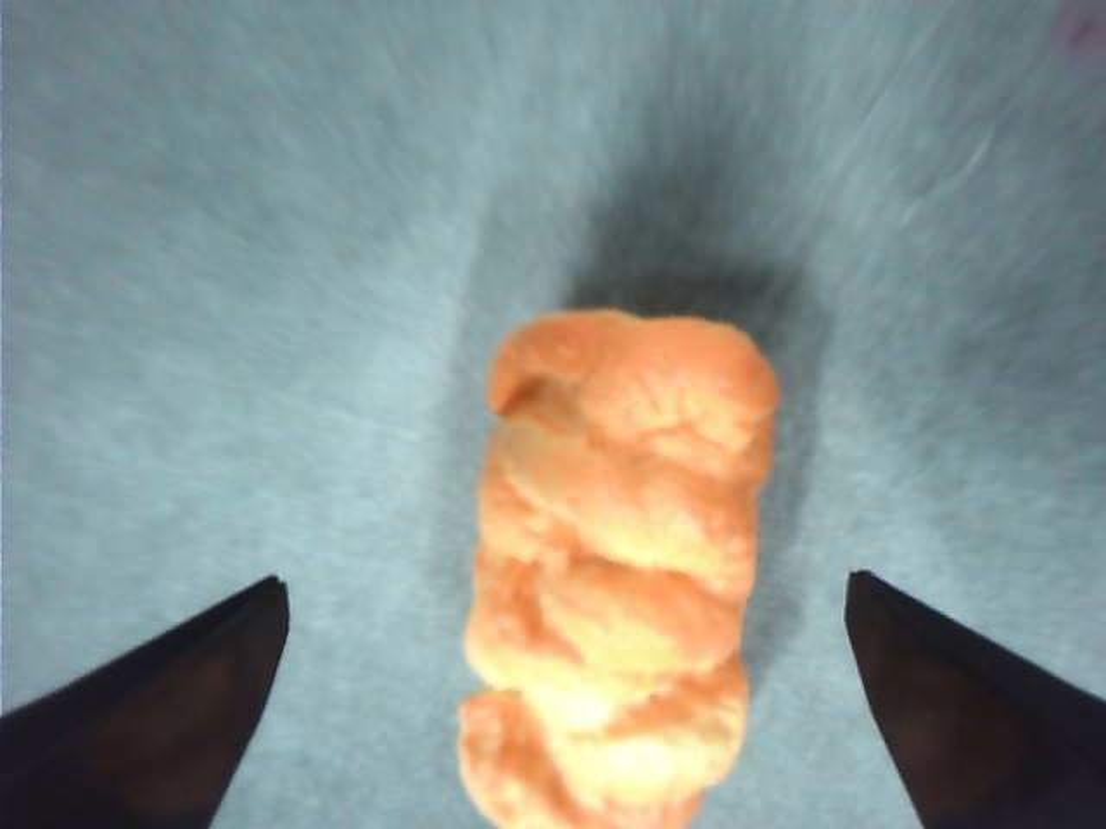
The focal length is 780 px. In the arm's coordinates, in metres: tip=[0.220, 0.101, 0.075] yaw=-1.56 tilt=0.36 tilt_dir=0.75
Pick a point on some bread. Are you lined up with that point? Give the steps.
Bread: pixel (628, 467)
Spot straight below the gripper: (595, 567)
Gap right in the image ≈ 0.005 m
Gap up in the image ≈ 0.019 m
Image right, in the arm's axes = (cos(yaw), sin(yaw)) = (cos(-1.56), sin(-1.56)) = (0.011, -1.000)
Image up, in the arm's axes = (-sin(yaw), cos(yaw)) = (1.000, 0.011)
Move = gap right × image right + gap up × image up = 0.005 × (0.011, -1.000) + 0.019 × (1.000, 0.011) = (0.019, -0.005) m
Target = tip + move = (0.220, 0.101) + (0.019, -0.005) = (0.239, 0.096) m
Distance to move = √(0.019² + (-0.005)²) = 0.01965 m
Lined up (within 0.02 m)? 0.01965 < 0.02, so yes
